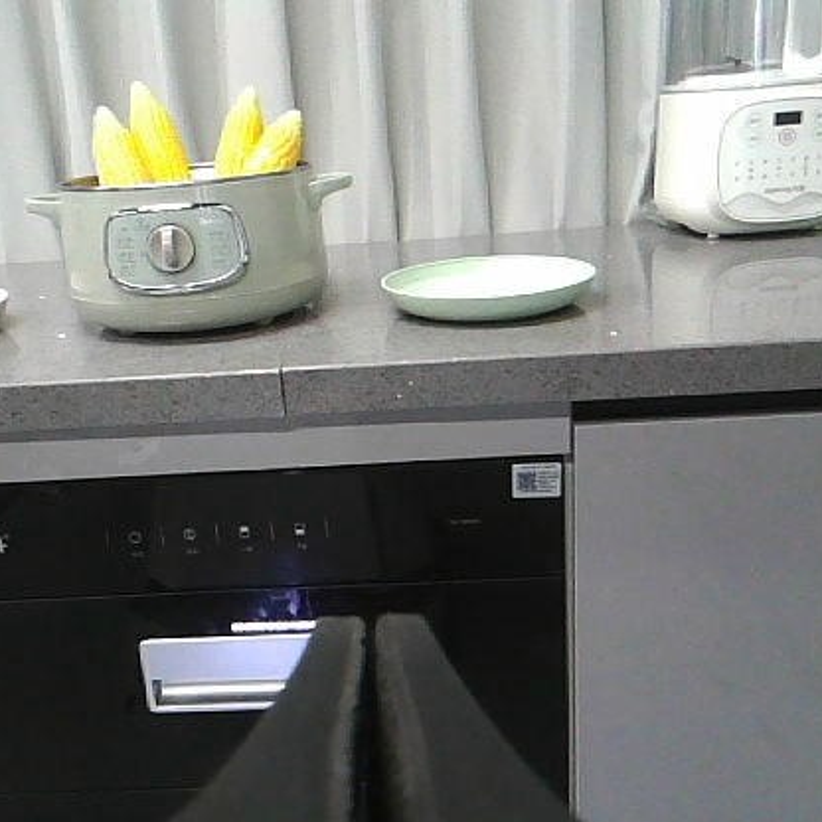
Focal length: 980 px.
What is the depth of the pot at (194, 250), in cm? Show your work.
Actual span ≈ 12.4 cm
Endpoints: (187, 182), (203, 329)
Span in pixels = √((203 - 187)² + (329 - 182)²) = 148 px
Distance = focal length · actual span / span in pixels = 980 · 12.4 / 148 = 82.1 cm
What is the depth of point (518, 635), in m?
0.85
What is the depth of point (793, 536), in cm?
79.5
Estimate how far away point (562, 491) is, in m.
0.80
